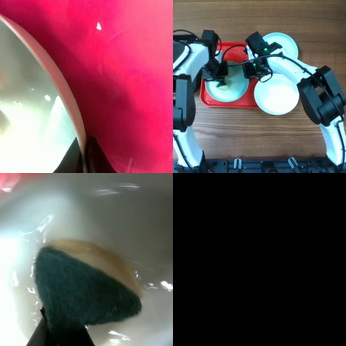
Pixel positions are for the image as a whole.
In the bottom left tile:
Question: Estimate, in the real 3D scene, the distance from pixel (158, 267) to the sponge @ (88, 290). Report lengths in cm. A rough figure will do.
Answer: Looks like 4 cm.

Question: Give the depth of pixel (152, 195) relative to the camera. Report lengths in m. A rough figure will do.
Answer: Maybe 0.08 m.

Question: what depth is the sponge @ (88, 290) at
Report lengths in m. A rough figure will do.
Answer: Somewhere near 0.08 m.

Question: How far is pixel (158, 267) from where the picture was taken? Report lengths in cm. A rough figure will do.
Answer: About 10 cm from the camera.

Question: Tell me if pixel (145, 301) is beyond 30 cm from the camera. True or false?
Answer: False

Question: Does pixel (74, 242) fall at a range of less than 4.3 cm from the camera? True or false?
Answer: False

